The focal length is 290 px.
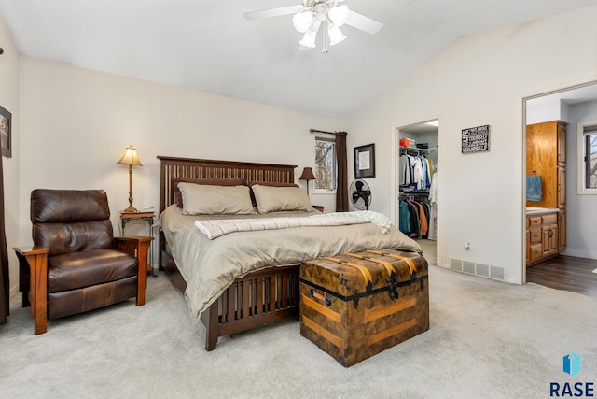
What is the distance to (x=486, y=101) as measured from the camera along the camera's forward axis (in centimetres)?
336

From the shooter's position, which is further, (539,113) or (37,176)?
(539,113)

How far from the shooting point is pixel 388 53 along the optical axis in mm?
3674

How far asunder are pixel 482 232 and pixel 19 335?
14.1 feet

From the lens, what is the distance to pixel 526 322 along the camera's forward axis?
215cm

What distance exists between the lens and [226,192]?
3322 millimetres

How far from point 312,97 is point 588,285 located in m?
3.98

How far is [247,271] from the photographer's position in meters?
1.86

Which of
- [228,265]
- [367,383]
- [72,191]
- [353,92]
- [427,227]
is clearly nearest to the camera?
[367,383]

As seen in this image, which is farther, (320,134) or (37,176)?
(320,134)

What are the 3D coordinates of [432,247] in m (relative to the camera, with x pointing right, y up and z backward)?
(2.35, -0.84, -5.15)

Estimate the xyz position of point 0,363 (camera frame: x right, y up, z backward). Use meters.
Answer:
(-1.67, -0.92, -1.64)

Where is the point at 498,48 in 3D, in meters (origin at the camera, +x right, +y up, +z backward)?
(2.22, 1.68, -3.25)

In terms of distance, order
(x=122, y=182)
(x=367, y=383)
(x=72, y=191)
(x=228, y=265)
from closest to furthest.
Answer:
(x=367, y=383)
(x=228, y=265)
(x=72, y=191)
(x=122, y=182)

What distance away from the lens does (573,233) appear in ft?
14.9

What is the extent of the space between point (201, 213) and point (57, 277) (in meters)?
1.30

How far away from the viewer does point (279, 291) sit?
2.08m

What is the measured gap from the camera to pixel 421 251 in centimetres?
262

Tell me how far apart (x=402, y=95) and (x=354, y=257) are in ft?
10.4

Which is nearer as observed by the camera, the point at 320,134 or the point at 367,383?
the point at 367,383

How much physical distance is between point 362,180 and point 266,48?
2.53 meters

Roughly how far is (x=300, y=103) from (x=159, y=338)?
372 centimetres

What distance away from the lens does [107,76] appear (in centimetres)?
337
